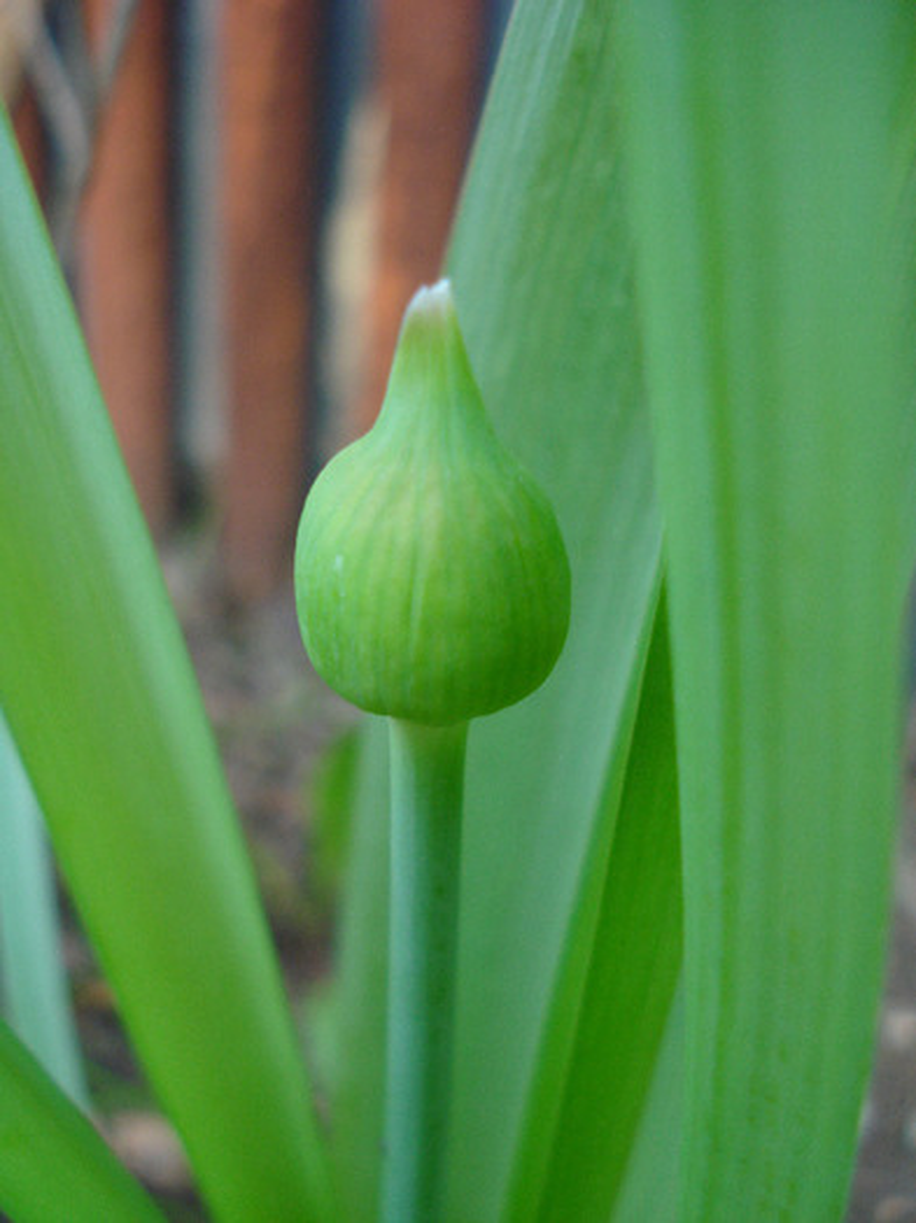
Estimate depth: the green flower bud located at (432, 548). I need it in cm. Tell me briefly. 21.4 cm, roughly.
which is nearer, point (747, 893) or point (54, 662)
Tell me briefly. Going with point (747, 893).
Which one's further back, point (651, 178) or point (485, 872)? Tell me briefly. The farther one is point (485, 872).
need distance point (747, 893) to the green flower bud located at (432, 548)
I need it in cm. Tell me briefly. Approximately 4.6 cm.
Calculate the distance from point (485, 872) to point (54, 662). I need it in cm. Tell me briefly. Around 6.5 cm, point to point.
